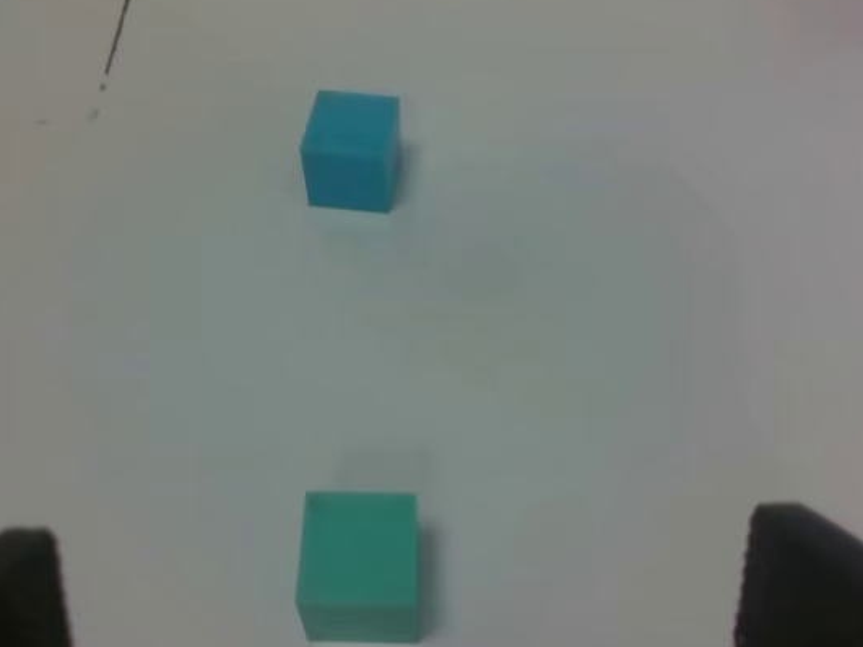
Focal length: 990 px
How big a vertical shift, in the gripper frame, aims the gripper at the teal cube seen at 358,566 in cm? Viewed through the wrist-mounted camera, the teal cube seen at 358,566 is displaced vertically from the gripper's boresight by 12.0 centimeters down.
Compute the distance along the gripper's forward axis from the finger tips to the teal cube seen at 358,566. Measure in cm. The gripper's remaining advance to be level with the teal cube seen at 358,566 is 15.9 centimeters.
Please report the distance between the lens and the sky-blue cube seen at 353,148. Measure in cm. In this image, the depth of the sky-blue cube seen at 353,148 is roughly 42.6 centimeters.
